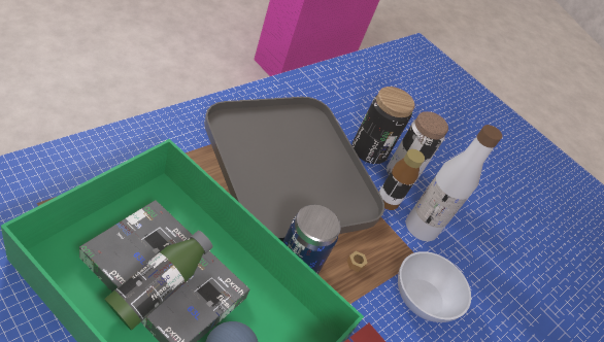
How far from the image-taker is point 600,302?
0.95 metres

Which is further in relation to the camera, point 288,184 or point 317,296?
point 288,184

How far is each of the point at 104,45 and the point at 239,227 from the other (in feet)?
4.78

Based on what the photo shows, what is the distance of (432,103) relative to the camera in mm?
1203

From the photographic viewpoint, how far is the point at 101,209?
0.78 metres

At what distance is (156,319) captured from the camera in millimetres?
671

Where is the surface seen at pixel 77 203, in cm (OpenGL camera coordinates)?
(-30.3, -4.4, -73.2)

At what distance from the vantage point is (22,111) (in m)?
1.68

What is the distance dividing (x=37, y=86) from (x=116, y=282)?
1315 millimetres

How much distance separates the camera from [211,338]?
0.65 metres

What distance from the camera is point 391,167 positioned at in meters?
0.99

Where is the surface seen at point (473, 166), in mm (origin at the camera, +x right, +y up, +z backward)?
(252, 7, -812)

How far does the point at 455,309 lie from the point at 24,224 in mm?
610

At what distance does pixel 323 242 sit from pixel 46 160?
438 millimetres

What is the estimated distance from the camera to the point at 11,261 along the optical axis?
27.06 inches

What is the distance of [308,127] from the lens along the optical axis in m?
1.03

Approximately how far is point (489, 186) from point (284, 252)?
1.663 ft

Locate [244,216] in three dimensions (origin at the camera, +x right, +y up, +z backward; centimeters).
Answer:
(-8.1, -6.5, -77.1)

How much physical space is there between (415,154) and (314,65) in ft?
1.26
